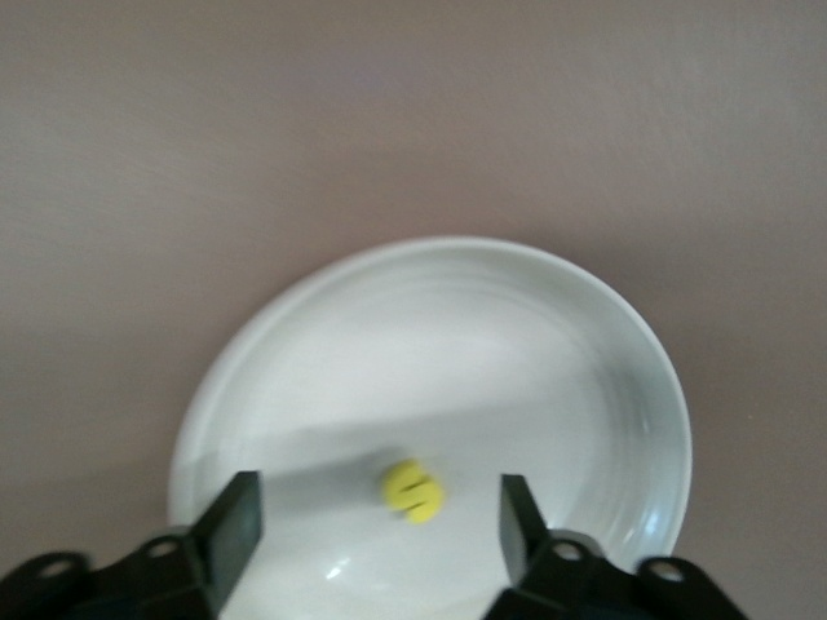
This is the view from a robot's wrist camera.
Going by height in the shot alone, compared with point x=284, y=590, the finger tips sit higher.
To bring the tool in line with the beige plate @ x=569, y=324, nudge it right.
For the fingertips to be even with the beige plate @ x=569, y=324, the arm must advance 1.4 in.
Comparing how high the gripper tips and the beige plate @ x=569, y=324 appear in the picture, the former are lower.
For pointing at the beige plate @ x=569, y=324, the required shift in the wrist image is up.
